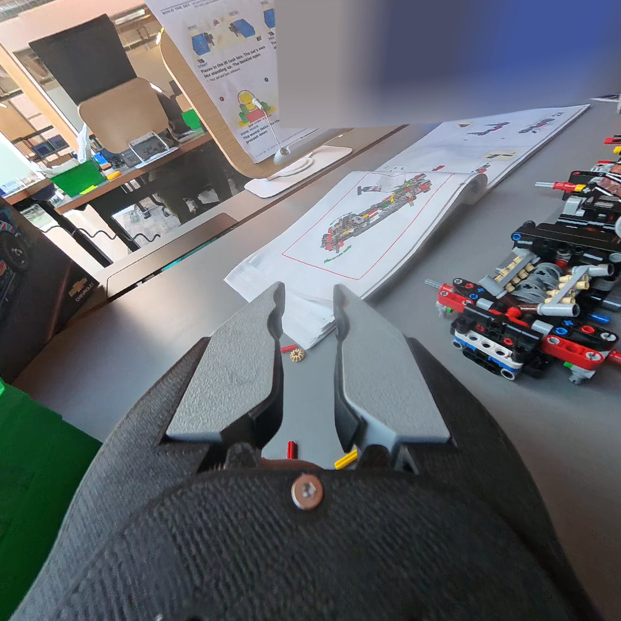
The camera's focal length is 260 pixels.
How far does the camera sit from the tan gear at pixel 297,355?
a. 101.2 cm
b. 22.0 cm
c. 47.2 cm
Answer: b.
Depth estimate for the stand at pixel 189,92, please.
a. 38.0 cm
b. 68.2 cm
Answer: a.
Guess how far pixel 148,445 is from the lens.
a. 12.6 cm
b. 6.1 cm
Answer: b.
Tell me the distance from the camera to pixel 155,531.
a. 9.3 cm
b. 19.2 cm
c. 4.5 cm
Answer: c.
